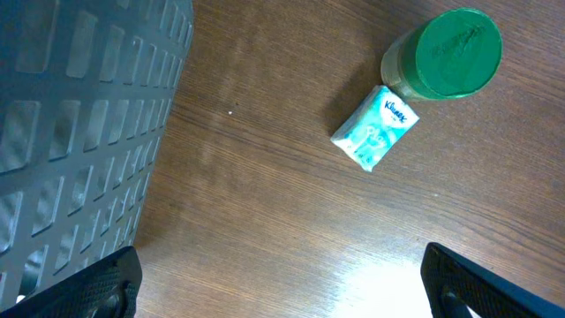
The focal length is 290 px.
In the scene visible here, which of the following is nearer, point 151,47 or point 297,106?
point 151,47

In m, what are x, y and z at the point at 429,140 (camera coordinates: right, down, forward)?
(0.161, -0.021, 0.313)

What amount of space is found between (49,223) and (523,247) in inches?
17.69

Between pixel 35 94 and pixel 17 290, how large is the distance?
0.089 m

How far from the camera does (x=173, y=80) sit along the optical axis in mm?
270

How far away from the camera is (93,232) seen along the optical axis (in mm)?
188

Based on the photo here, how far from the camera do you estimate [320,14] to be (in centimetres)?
29.1

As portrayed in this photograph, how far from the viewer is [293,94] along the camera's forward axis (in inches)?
12.05

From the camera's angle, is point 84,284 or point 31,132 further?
point 31,132

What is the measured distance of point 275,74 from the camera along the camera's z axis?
30.2cm

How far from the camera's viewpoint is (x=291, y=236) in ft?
1.096

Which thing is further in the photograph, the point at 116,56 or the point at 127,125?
the point at 127,125

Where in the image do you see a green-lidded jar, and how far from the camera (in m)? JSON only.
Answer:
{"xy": [446, 54], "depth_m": 0.215}

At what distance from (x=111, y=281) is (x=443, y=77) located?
0.240 meters

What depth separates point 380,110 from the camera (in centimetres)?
27.5

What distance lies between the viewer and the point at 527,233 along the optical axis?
332 millimetres

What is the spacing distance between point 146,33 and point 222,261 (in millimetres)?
261

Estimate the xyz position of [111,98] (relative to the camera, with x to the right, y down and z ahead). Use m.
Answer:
(-0.094, -0.033, 0.156)
